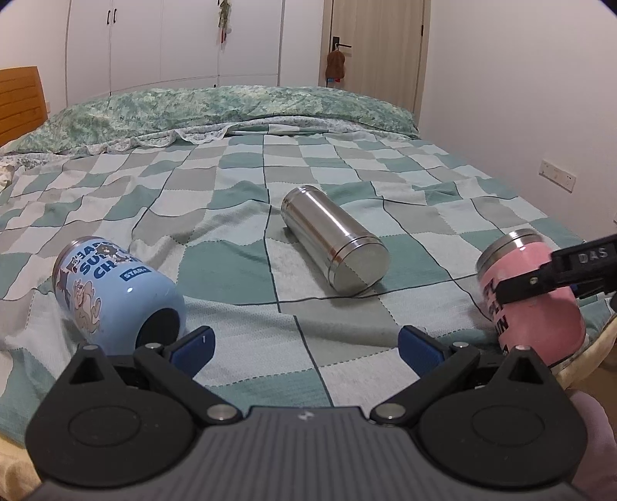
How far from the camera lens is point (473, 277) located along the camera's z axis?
317 mm

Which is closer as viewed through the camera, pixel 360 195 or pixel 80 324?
pixel 80 324

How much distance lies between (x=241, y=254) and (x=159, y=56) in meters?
2.120

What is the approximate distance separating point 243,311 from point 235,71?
209.3 cm

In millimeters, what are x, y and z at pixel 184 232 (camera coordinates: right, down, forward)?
(-159, -32, 340)

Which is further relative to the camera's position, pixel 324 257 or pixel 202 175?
pixel 202 175

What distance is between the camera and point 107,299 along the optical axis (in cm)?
15.5

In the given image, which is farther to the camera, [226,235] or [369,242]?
[226,235]

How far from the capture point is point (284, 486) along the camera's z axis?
1.52 inches

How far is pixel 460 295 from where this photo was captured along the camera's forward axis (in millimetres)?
288

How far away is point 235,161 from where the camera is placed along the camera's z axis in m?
0.622

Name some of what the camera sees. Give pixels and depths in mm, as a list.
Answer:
- steel flask (334,241): 274 mm
- blue printed cup (112,293): 157 mm
- checked blanket (239,185): 498 mm
- green duvet (231,104): 889 mm

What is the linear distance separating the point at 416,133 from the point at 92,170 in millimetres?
1215

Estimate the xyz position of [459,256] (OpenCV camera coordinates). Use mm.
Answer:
(205, -2, 357)

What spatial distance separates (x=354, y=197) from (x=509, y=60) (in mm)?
1791

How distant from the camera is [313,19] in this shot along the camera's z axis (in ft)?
5.250

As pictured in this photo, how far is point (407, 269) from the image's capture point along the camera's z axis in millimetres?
324

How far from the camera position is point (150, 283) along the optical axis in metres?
0.176
